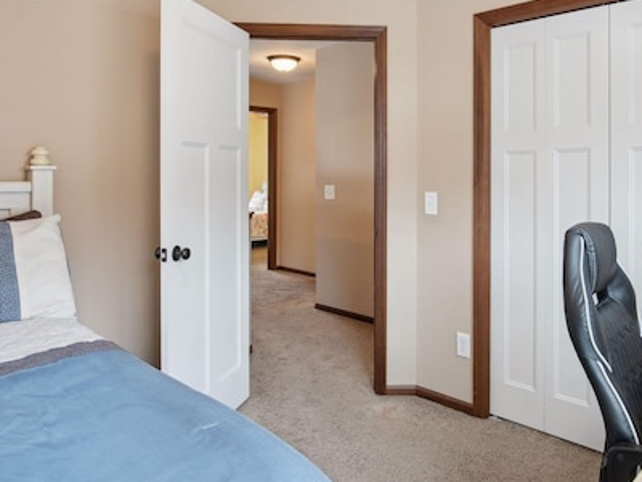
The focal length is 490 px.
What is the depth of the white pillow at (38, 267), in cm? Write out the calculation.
Opposite edges: (36, 219), (48, 318)
True size: about 36.8 cm
Apparent size = sqrt((48 - 36)^2 + (318 - 219)^2) = 100 px
Depth = focal length * true size / apparent size = 490 * 36.8 / 100 = 180.3 cm
